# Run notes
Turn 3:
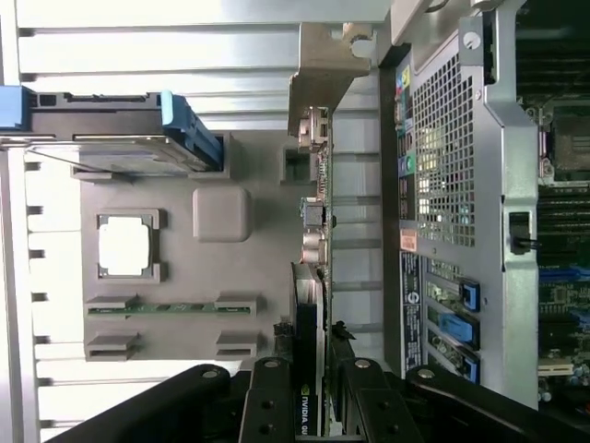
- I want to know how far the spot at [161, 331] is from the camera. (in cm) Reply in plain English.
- From the viewpoint of this photo, the spot at [161, 331] is 33 centimetres away.
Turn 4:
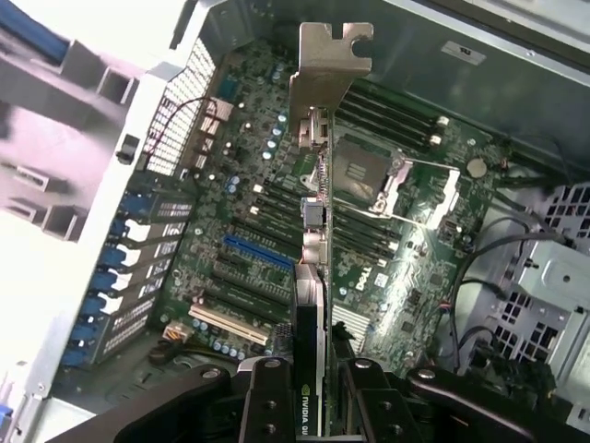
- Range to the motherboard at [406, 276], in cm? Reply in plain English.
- The camera sees the motherboard at [406, 276] at a depth of 38 centimetres.
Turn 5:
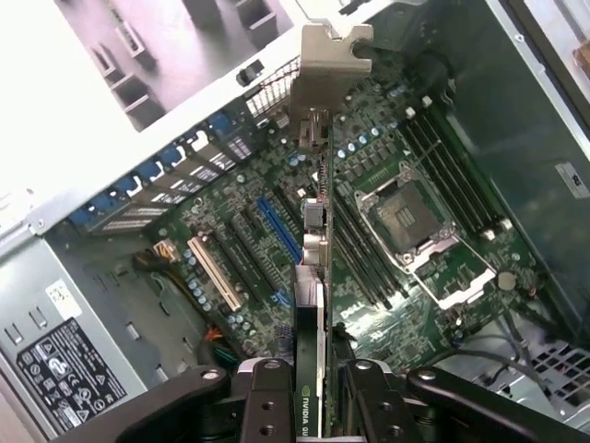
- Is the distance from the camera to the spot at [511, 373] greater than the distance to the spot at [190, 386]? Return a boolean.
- true
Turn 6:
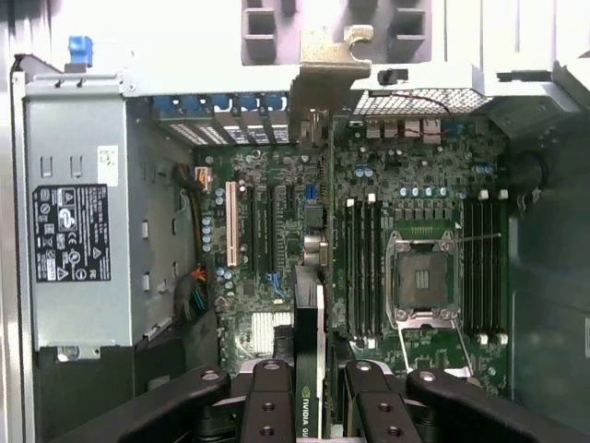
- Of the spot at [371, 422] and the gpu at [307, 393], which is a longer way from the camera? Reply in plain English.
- Checking the spot at [371, 422] against the gpu at [307, 393], the farther from the camera turns out to be the gpu at [307, 393].
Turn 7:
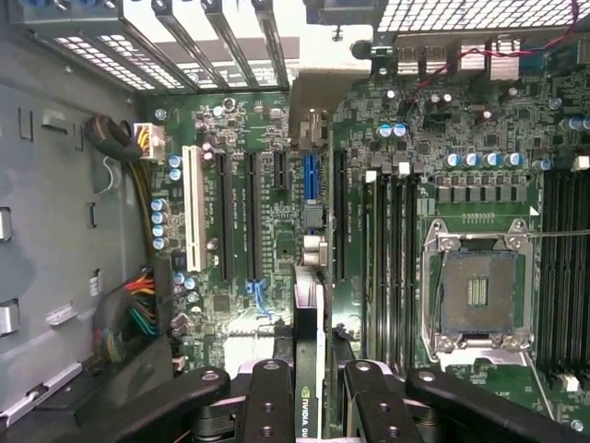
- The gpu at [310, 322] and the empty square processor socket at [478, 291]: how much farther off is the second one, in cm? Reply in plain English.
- Compared with the gpu at [310, 322], the empty square processor socket at [478, 291] is farther from the lens by 12 centimetres.
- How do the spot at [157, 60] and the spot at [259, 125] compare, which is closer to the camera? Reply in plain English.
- Between the spot at [157, 60] and the spot at [259, 125], the one closer to the camera is the spot at [157, 60].
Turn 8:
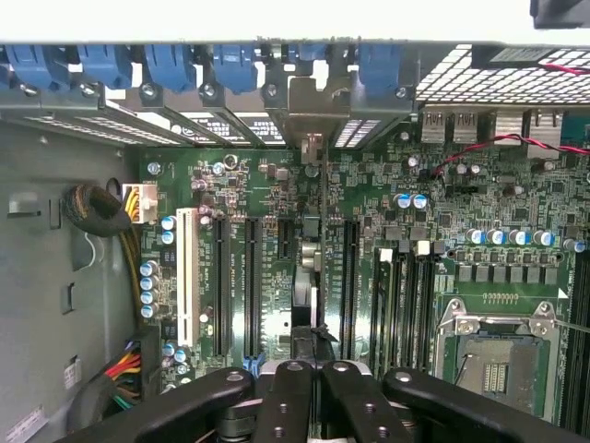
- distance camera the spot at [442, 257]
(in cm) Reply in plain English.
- From the viewpoint of this photo, the spot at [442, 257] is 23 centimetres away.
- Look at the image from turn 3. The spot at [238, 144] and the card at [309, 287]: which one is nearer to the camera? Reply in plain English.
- Checking the spot at [238, 144] against the card at [309, 287], the one with less depth is the card at [309, 287].
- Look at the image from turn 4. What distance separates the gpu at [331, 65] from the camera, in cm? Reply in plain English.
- In camera coordinates, the gpu at [331, 65] has a depth of 12 centimetres.
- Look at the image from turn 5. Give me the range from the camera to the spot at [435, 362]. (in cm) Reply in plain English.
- Relative to the camera, the spot at [435, 362] sits at a depth of 38 centimetres.
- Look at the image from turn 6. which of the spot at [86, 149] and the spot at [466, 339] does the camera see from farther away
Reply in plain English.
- Of the spot at [86, 149] and the spot at [466, 339], the camera is farther from the spot at [466, 339].
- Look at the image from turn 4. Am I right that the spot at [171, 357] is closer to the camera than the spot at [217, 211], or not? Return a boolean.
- true
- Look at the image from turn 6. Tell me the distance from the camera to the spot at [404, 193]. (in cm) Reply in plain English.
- The spot at [404, 193] sits 37 centimetres from the camera.
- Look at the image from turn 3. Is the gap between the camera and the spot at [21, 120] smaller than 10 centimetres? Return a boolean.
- false
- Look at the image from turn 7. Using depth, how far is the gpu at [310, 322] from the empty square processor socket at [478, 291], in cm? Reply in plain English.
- From the gpu at [310, 322] to the empty square processor socket at [478, 291] it is 18 centimetres.
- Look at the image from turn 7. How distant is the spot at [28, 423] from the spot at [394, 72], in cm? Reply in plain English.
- Measured point to point, the spot at [394, 72] and the spot at [28, 423] are 27 centimetres apart.
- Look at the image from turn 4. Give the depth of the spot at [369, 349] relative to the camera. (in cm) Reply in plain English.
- The spot at [369, 349] lies at roughly 38 centimetres from the camera.
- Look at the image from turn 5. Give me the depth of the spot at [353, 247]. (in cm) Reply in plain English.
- The scene depth at the spot at [353, 247] is 38 centimetres.
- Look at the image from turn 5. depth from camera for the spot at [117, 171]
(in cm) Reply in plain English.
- The spot at [117, 171] lies at roughly 23 centimetres from the camera.
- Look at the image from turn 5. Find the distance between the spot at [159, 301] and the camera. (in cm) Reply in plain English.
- The scene depth at the spot at [159, 301] is 33 centimetres.
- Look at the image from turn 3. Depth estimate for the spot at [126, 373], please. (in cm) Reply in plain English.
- Seen from the camera, the spot at [126, 373] lies at a depth of 34 centimetres.
